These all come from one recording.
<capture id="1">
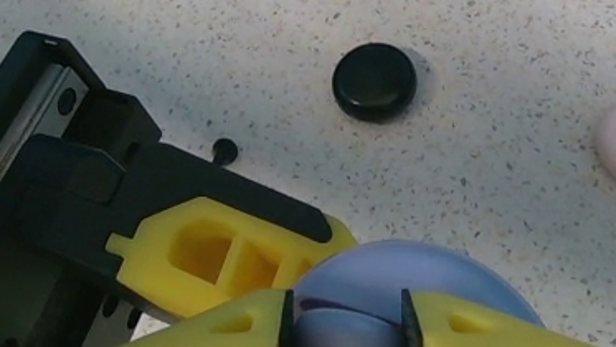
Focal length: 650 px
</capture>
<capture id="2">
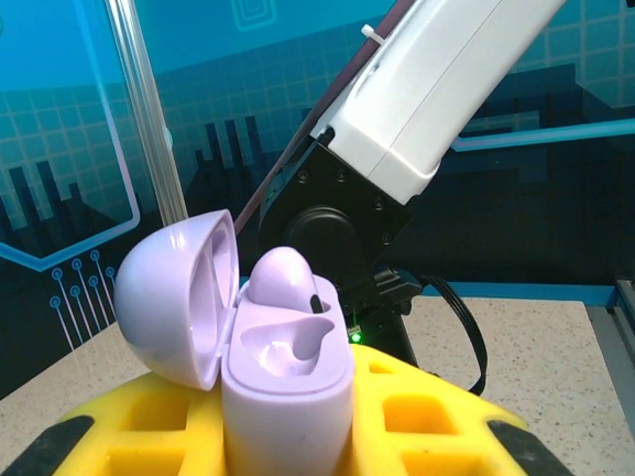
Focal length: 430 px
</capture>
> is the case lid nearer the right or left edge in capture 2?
Left.
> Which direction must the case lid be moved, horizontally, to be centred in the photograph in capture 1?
Left.
